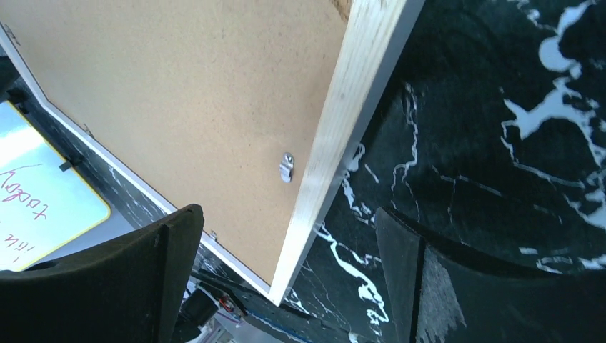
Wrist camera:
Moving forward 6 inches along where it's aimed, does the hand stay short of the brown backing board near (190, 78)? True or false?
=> False.
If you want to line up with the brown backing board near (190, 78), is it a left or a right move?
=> left
